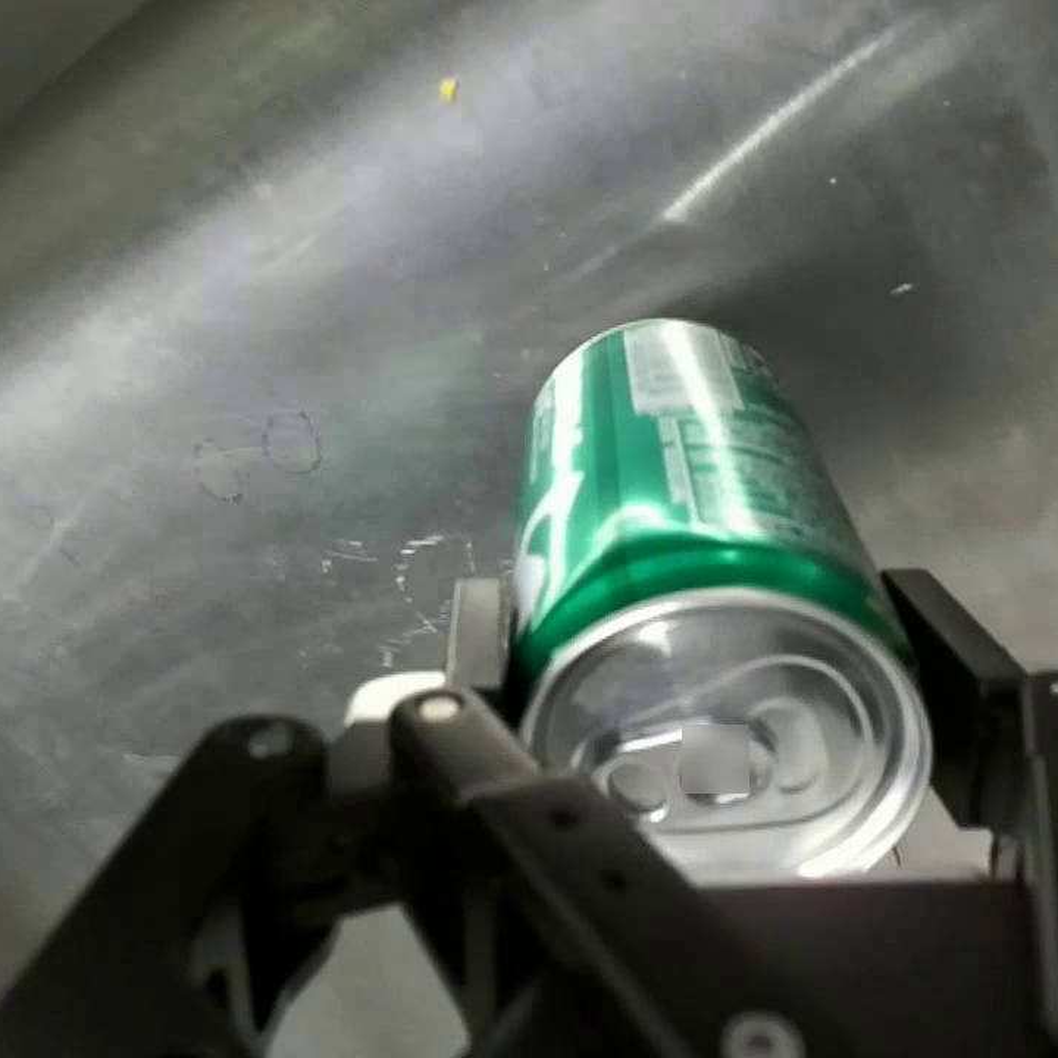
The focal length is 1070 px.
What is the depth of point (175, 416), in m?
0.274
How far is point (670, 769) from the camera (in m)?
0.143
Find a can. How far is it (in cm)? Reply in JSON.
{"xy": [710, 648], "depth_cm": 13.6}
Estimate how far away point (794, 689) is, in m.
0.138
